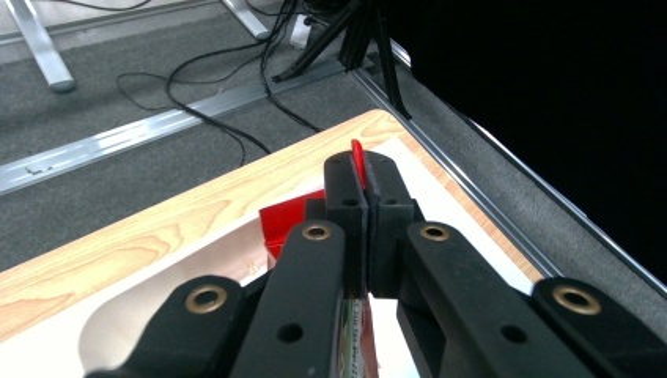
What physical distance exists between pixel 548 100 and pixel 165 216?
1221 millimetres

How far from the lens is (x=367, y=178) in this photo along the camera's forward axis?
3.95 inches

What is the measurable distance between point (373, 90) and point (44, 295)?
1.371 meters

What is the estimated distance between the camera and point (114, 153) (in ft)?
3.344

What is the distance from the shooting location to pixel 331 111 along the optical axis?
1.351 m

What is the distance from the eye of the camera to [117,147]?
3.382 ft

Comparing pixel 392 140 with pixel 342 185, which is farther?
pixel 392 140

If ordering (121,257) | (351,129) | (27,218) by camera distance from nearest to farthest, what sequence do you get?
1. (121,257)
2. (351,129)
3. (27,218)

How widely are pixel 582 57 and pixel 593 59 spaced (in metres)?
0.028

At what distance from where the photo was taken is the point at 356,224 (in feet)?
0.279

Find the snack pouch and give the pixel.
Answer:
[356,155]

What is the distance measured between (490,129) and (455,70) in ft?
0.899

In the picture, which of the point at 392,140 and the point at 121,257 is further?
the point at 392,140

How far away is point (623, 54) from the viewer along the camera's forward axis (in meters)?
0.918

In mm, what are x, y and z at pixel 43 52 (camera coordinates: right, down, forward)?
(-950, -446, 1109)

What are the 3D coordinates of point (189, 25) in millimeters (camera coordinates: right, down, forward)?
(-593, -671, 1395)

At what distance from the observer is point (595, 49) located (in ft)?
3.149

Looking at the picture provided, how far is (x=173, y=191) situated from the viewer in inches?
39.70
